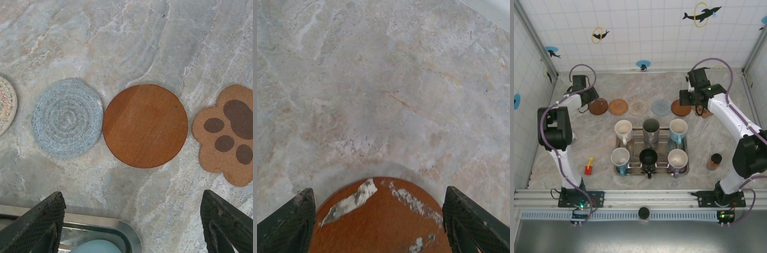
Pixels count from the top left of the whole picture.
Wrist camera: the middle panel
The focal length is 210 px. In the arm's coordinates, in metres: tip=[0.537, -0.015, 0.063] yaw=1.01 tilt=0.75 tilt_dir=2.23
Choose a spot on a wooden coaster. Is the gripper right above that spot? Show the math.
Wooden coaster: pixel (377, 222)
Spot straight below the gripper: (358, 191)
Error right in the picture: about 0.013 m
Error up in the picture: about -0.020 m
Picture right, in the arm's axes = (cos(yaw), sin(yaw)) = (cos(1.01), sin(1.01)) = (0.532, 0.847)
Picture up, in the arm's axes = (-sin(yaw), cos(yaw)) = (-0.847, 0.532)
Move = error right * picture right + error up * picture up = 0.013 * (0.532, 0.847) + (-0.020) * (-0.847, 0.532) = (0.024, 0.000) m
Target = tip + move = (0.537, -0.015) + (0.024, 0.000) = (0.561, -0.015) m
Distance to move = sqrt(0.024^2 + 0.000^2) = 0.024 m
Lined up (within 0.02 m)? 0.024 >= 0.02, so no
